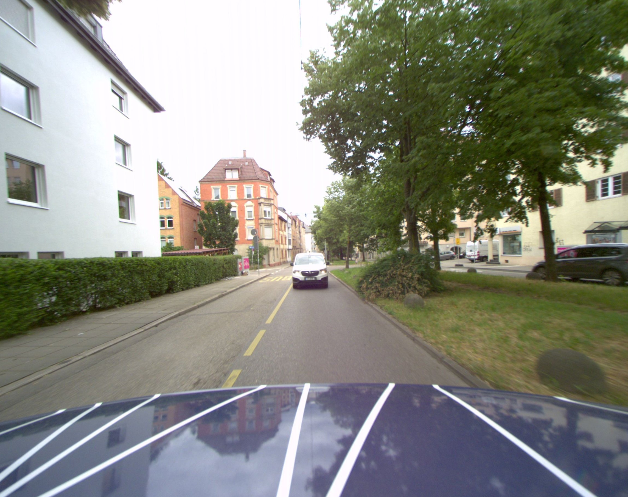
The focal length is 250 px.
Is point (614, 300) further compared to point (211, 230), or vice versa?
point (211, 230)

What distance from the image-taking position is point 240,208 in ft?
128

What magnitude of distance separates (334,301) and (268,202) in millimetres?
33018

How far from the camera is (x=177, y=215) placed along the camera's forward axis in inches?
1524

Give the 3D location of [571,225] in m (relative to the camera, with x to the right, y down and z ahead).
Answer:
(18.10, -1.58, 18.12)

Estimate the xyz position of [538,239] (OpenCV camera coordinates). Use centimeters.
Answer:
(1814, -73, 2073)

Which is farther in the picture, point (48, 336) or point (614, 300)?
point (614, 300)

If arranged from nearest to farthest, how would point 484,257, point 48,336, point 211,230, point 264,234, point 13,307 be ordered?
point 13,307, point 48,336, point 211,230, point 484,257, point 264,234

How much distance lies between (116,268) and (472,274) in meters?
14.9

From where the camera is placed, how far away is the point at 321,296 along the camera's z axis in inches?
393

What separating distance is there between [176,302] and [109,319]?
257cm

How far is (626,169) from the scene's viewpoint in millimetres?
15055

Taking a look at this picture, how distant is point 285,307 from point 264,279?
1231 cm

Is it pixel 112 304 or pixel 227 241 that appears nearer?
pixel 112 304

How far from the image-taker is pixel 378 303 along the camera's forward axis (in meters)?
7.62

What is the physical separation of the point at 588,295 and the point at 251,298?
1070cm

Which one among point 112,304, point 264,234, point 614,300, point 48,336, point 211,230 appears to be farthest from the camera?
point 264,234

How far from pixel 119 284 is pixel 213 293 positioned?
4324mm

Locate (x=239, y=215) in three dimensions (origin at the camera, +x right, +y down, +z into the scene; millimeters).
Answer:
(-11676, -5221, 39184)

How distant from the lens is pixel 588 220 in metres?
17.1

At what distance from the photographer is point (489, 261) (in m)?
26.2

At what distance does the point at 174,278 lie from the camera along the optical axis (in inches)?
456

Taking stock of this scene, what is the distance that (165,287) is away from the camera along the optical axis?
10865 millimetres
